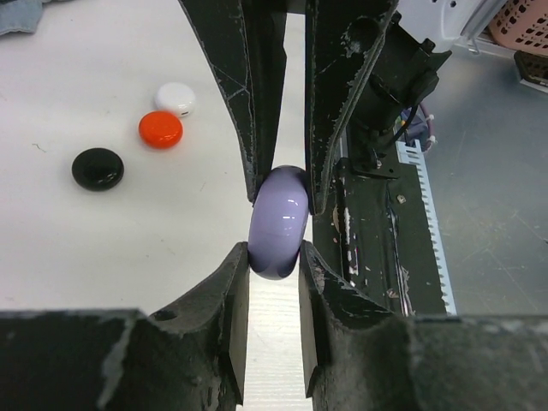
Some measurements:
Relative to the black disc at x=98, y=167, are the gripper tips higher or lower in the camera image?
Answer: The gripper tips are lower in the camera image.
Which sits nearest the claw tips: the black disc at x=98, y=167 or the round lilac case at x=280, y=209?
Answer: The round lilac case sits closer.
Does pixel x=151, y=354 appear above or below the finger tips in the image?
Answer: Pixel x=151, y=354 appears below the finger tips in the image.
